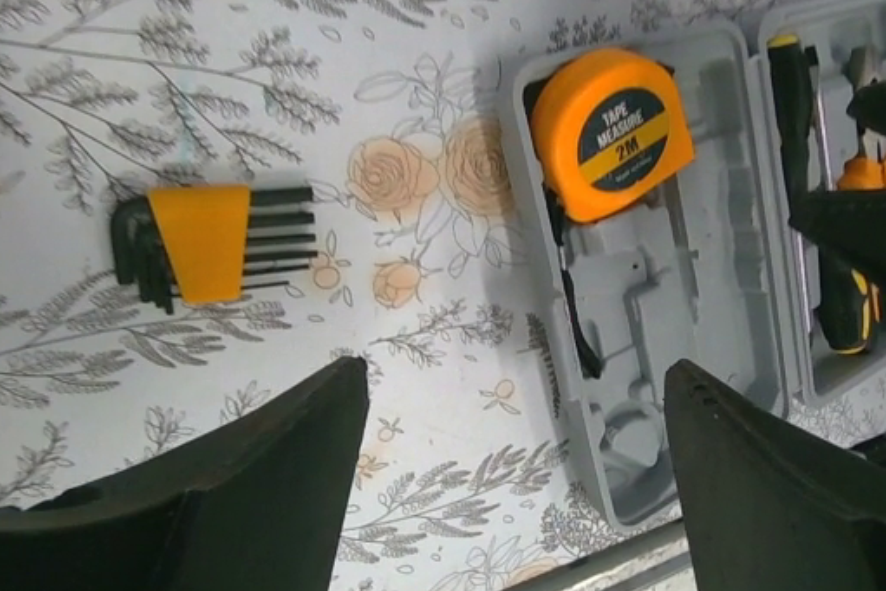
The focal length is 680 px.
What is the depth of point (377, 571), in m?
0.260
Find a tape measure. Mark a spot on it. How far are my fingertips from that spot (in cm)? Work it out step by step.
Where the fingertips would meet: at (512, 374), depth ≈ 14.9 cm
Tape measure: at (607, 125), depth ≈ 24.5 cm
Forward = object depth - fingertip depth = 24.5 - 14.9 = 9.6 cm
Right of the fingertips ≈ 3.2 cm
Down from the fingertips ≈ -7.8 cm
Straight-line distance = √(forward² + right² + down²) = √(9.6² + 3.2² + (-7.8)²) = 12.8 cm
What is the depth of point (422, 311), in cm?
25.6
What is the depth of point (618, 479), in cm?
30.3
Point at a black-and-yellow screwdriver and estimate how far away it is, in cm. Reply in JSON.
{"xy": [846, 323], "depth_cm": 34.5}
